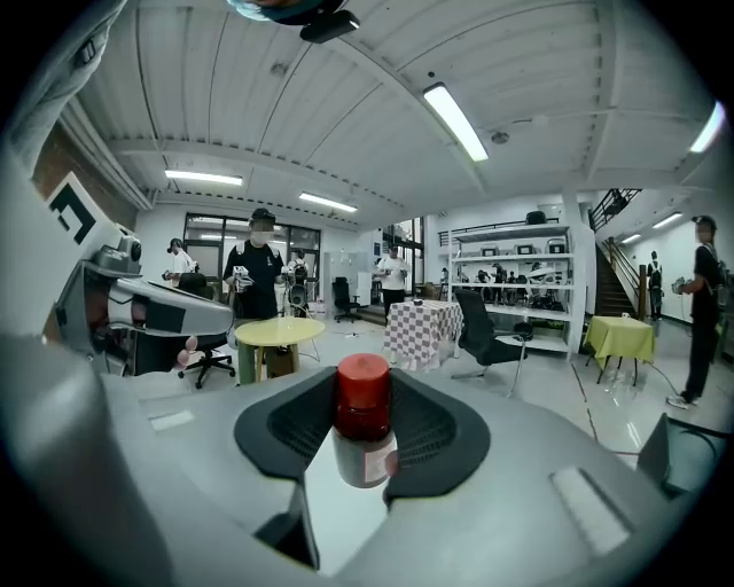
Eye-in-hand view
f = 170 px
- what depth is the surface at (525, 286) at
a) 1.93 m b) 0.52 m c) 1.00 m
- a)
- Who's closer to the camera, the surface at (315, 235) or the surface at (280, 158)?
a) the surface at (315, 235) b) the surface at (280, 158)
- b)
- Tell me how far into the scene the surface at (248, 156) sits, measured from the camera.
a) 0.42 m b) 0.88 m c) 1.82 m
- c)
- is the surface at (232, 163) nearer to camera compared to the surface at (368, 179)
a) No b) Yes
- b)
- At what distance from the camera does the surface at (421, 211) appear?
a) 5.56 m b) 3.82 m
- b)
